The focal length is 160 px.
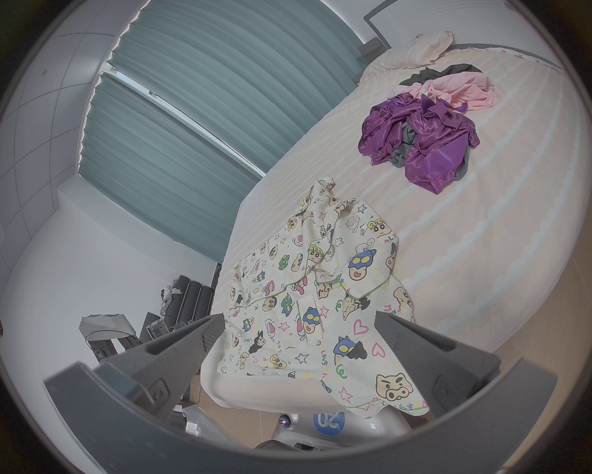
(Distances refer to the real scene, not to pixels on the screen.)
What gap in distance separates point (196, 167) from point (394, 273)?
1.997m

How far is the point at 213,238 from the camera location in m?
2.241

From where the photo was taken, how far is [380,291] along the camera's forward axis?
20.2 centimetres

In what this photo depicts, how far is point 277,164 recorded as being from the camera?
1.268 metres

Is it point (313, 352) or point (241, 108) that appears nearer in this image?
point (313, 352)

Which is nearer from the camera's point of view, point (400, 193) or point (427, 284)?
point (427, 284)

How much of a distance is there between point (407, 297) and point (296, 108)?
1.733 meters

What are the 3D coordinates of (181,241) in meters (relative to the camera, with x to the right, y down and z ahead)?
(-1.764, 0.063, 2.118)

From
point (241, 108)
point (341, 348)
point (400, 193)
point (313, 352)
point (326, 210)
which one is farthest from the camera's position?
point (241, 108)

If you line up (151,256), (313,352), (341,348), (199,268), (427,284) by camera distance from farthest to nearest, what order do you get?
1. (199,268)
2. (151,256)
3. (313,352)
4. (341,348)
5. (427,284)

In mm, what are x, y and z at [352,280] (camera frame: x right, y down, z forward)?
(84, 65, 226)

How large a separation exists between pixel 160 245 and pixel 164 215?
0.481m

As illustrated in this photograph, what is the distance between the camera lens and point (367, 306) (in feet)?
0.646

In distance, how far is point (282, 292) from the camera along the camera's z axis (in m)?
0.382

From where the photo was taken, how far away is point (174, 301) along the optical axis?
1.625 metres

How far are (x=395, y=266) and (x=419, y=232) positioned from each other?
69 mm

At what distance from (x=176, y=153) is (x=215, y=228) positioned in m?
1.116

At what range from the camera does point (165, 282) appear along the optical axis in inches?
71.89

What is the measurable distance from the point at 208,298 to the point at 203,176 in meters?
1.603

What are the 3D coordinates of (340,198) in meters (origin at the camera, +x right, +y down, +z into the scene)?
(0.121, -0.106, 0.417)

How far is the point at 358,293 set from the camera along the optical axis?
0.701 feet

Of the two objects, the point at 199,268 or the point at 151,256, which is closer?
the point at 151,256

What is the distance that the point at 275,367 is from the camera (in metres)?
0.270
